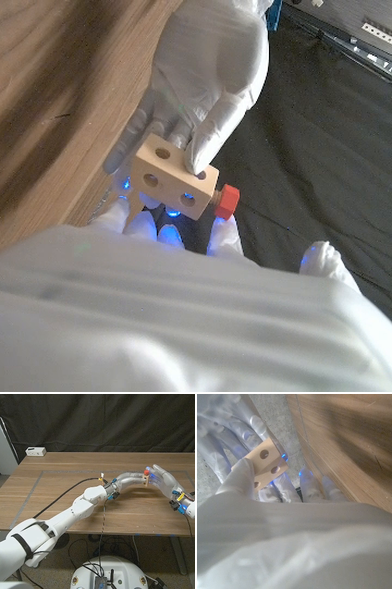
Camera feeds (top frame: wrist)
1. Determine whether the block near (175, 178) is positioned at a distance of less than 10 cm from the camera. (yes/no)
no
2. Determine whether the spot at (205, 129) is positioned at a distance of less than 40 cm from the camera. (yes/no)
yes
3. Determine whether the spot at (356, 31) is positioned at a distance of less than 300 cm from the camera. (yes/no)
yes
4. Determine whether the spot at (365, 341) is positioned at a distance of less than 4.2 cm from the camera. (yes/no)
no
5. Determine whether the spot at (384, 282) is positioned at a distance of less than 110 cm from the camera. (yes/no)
yes
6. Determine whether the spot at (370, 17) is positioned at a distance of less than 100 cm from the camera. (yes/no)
no
